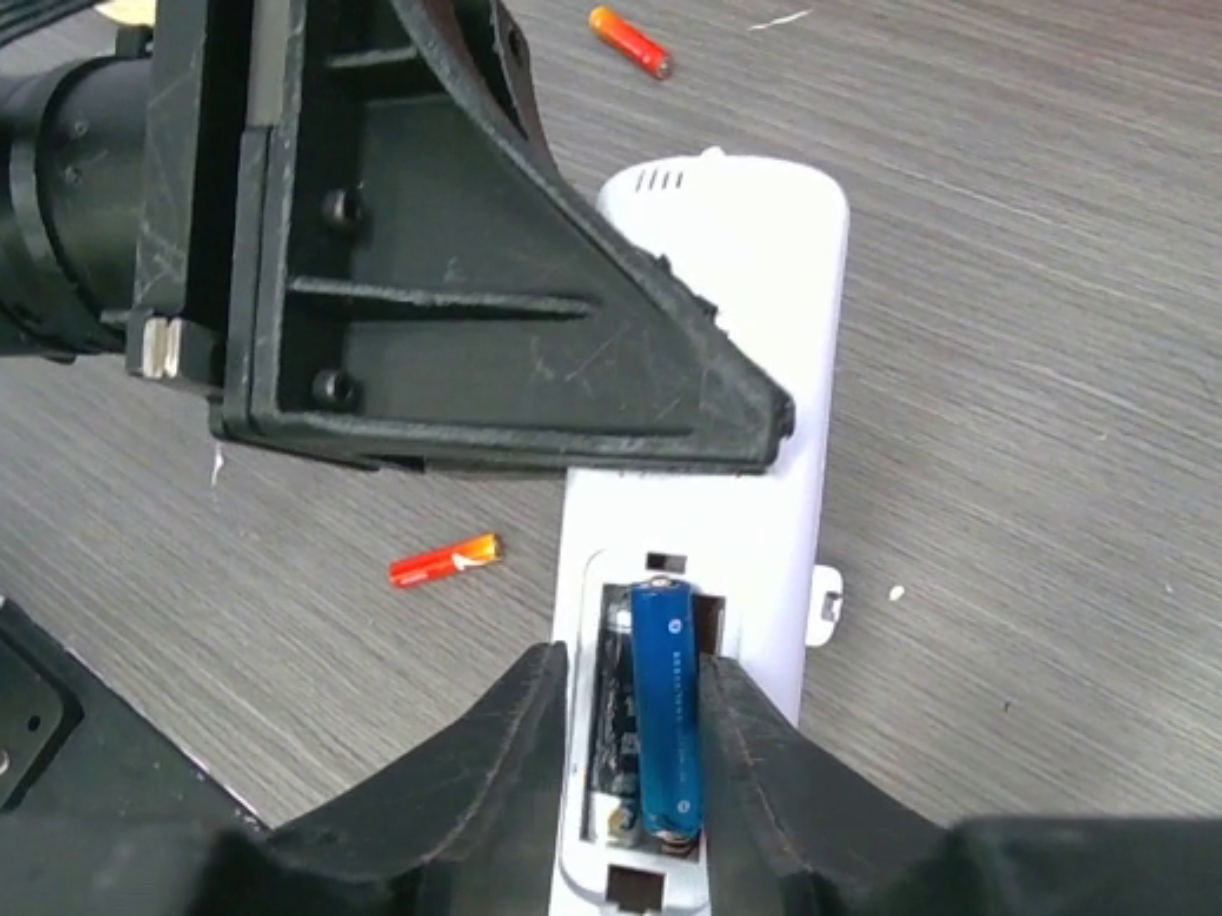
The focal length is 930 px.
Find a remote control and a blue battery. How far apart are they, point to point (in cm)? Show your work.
Remote control: at (749, 309), depth ≈ 14.9 cm
Blue battery: at (665, 709), depth ≈ 14.6 cm
Difference in the image plane ≈ 6.6 cm
Depth difference = 14.9 - 14.6 = 0.3 cm
Distance = √(difference in the image plane² + depth difference²) = √(6.6² + 0.3²) = 6.6 cm
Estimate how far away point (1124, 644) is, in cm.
28.0
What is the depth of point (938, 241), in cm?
32.6
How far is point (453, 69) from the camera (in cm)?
14.1
